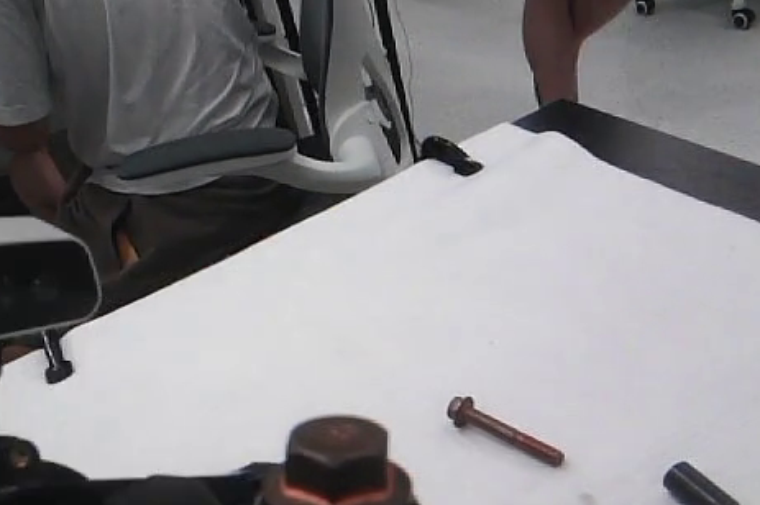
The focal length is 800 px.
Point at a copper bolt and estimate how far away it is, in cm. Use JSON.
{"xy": [463, 412], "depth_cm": 49.3}
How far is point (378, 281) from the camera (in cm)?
64.3
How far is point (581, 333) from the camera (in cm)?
53.9
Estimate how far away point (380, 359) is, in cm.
56.8
